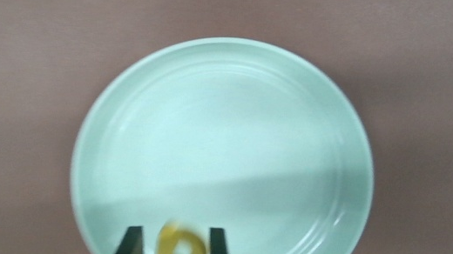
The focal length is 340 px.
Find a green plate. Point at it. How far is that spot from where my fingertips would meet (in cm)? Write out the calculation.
Where the fingertips would meet: at (176, 248), depth ≈ 16.4 cm
Green plate: at (249, 134), depth ≈ 23.6 cm
Ahead = object depth - fingertip depth = 23.6 - 16.4 = 7.2 cm
Right of the fingertips ≈ 4.6 cm
Down from the fingertips ≈ -5.4 cm
Total distance = sqrt(ahead^2 + right^2 + down^2) = sqrt(7.2^2 + 4.6^2 + (-5.4)^2) = 10.1 cm
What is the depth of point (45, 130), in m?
0.247
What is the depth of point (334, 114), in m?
0.219
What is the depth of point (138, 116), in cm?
23.3
